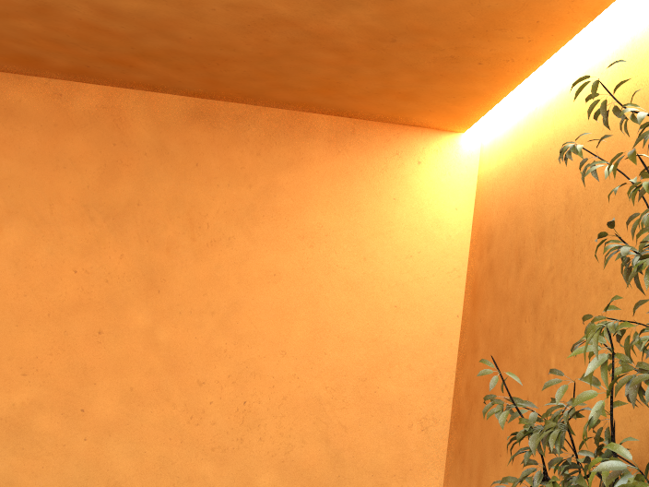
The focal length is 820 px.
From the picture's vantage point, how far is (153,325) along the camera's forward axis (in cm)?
540

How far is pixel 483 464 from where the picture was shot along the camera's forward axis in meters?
4.63

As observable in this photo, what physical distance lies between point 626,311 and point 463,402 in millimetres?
2276

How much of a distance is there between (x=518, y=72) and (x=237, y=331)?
8.03 ft

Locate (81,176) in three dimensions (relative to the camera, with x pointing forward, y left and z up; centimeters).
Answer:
(545, 163, 45)

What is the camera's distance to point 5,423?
5.27m

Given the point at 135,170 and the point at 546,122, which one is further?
the point at 135,170

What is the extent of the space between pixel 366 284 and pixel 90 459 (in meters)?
2.17

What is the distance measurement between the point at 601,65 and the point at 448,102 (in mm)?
1380

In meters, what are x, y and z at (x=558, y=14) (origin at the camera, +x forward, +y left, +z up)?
(3.50, -0.98, 0.96)

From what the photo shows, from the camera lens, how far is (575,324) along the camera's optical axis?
11.8ft

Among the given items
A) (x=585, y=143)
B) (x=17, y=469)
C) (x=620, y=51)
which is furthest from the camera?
(x=17, y=469)

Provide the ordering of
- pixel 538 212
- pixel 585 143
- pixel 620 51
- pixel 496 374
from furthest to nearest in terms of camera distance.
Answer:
pixel 496 374
pixel 538 212
pixel 585 143
pixel 620 51

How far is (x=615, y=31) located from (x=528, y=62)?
582 mm

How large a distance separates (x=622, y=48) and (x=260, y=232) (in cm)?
273

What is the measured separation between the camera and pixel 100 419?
5.32m

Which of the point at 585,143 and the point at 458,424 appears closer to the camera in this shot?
the point at 585,143

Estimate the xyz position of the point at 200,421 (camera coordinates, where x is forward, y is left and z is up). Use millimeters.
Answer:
(5375, 825, -1187)

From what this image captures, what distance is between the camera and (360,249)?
5560 millimetres

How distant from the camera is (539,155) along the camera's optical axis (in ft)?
14.4

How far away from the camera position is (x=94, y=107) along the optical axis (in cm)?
550

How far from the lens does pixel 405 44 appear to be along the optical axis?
4073mm

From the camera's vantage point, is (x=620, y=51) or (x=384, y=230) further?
(x=384, y=230)
